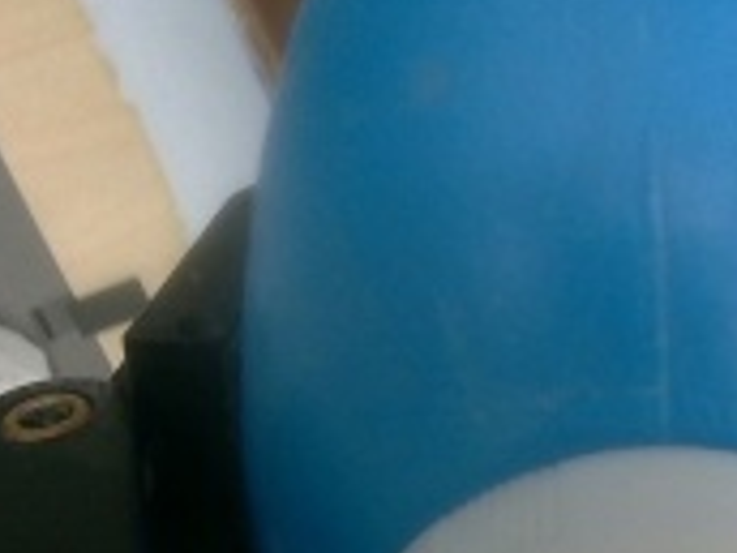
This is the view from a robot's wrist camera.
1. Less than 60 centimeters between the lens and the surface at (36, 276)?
no
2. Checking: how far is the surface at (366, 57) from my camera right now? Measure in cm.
Estimated at 7.1 centimeters.
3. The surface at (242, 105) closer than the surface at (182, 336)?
no
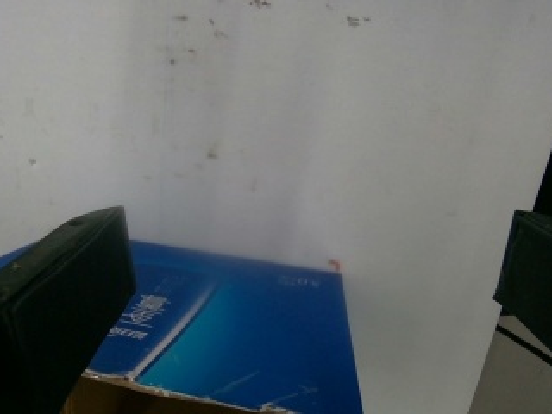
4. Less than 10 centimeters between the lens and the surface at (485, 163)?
no
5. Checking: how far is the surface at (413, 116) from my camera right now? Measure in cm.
Estimated at 28.2 centimeters.
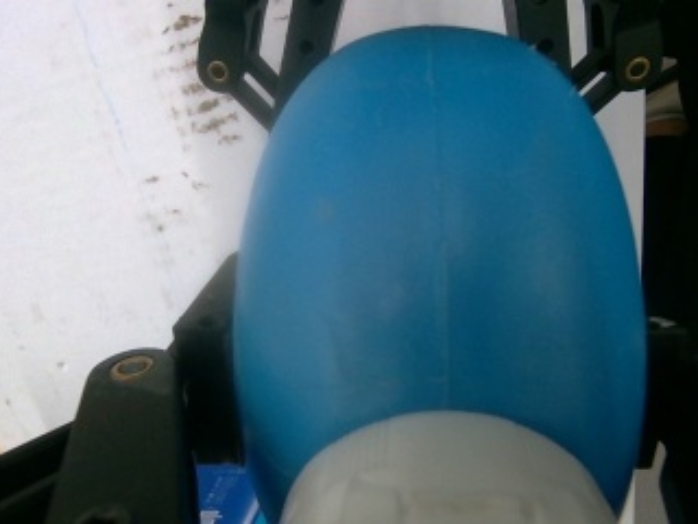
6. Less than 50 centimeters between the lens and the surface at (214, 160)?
yes
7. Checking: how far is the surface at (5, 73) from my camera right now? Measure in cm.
Estimated at 29.1 centimeters.
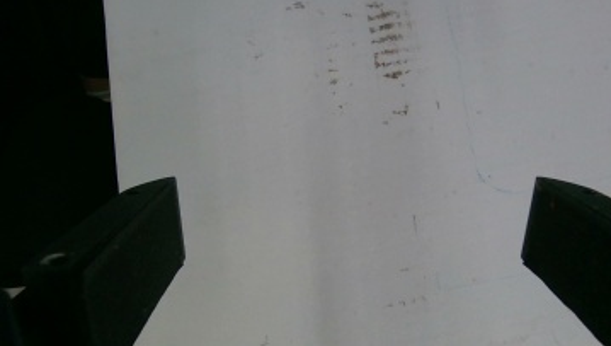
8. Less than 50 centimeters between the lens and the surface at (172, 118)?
yes
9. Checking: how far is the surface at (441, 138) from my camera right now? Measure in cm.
Estimated at 32.3 centimeters.
